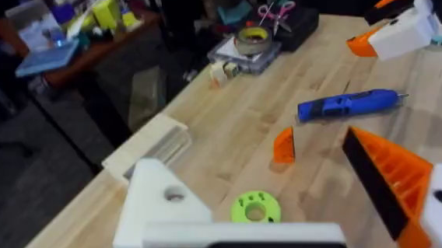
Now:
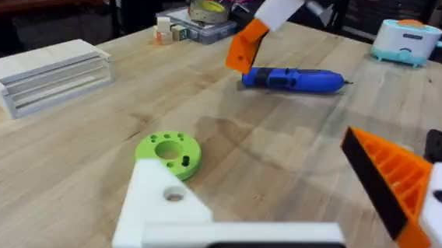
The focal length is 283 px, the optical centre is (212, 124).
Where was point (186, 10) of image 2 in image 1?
[232, 41]
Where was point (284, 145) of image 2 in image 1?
[349, 183]
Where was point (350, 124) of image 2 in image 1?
[411, 144]
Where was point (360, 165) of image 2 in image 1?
on the gripper
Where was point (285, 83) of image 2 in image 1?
[340, 111]
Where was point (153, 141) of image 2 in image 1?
[241, 204]
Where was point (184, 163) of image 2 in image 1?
[269, 223]
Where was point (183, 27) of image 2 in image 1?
[234, 64]
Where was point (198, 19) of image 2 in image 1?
[246, 53]
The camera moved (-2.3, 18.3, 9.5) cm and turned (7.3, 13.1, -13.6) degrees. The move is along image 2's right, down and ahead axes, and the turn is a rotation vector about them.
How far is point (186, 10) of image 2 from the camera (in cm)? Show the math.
Match in image 1: (232, 41)
Lens distortion: small
Without the rotation = (232, 41) rotated by (-7.3, -13.1, 13.6) degrees = (182, 78)
Disparity in y = 78 − 10 = 68 px
Pixels from centre = 78 − 124 = -46 px
Depth = (focal length × move down − pixels from centre × move ahead) / disparity = (283 × 18.3 − (-46) × 9.5) / 68 = (5178.9 − (-437)) / 68 = 5615.9 / 68 = 82.6 cm
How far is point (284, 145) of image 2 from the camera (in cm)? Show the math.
Match in image 1: (349, 183)
Lens distortion: small
Without the rotation = (349, 183) rotated by (-7.3, -13.1, 13.6) degrees = (259, 238)
Disparity in y = 238 − 145 = 93 px
Pixels from centre = 238 − 124 = 114 px
Depth = (focal length × move down − pixels from centre × move ahead) / disparity = (283 × 18.3 − 114 × 9.5) / 93 = (5178.9 − 1083) / 93 = 4095.9 / 93 = 44.0 cm
